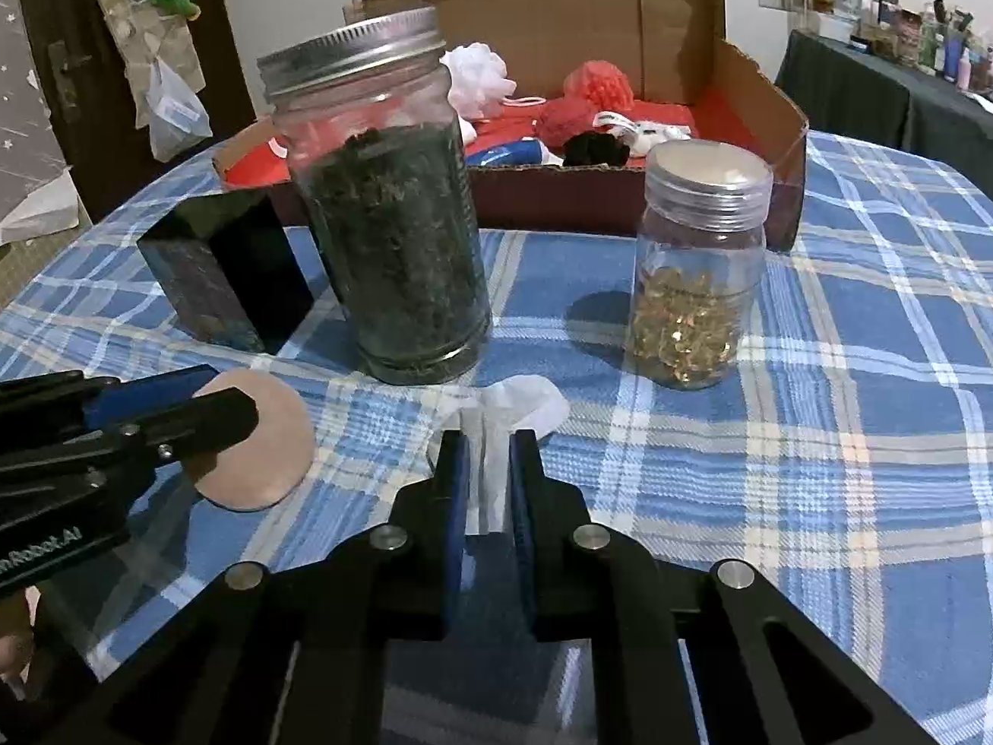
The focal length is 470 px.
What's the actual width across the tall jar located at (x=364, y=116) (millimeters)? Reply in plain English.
In reality, the tall jar located at (x=364, y=116) is 51 millimeters wide.

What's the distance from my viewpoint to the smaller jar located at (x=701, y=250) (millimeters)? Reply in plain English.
The depth of the smaller jar located at (x=701, y=250) is 125 millimeters.

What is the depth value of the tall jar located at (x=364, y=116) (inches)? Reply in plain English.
From the lens, the tall jar located at (x=364, y=116) is about 4.4 inches away.

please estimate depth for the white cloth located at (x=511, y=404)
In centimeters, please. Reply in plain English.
The white cloth located at (x=511, y=404) is at a depth of 14.9 centimeters.

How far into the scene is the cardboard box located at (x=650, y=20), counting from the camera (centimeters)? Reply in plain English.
The distance between the lens and the cardboard box located at (x=650, y=20) is 34.6 centimeters.

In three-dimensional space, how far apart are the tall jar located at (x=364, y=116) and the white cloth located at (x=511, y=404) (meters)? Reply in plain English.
The tall jar located at (x=364, y=116) and the white cloth located at (x=511, y=404) sit about 0.097 meters from each other.

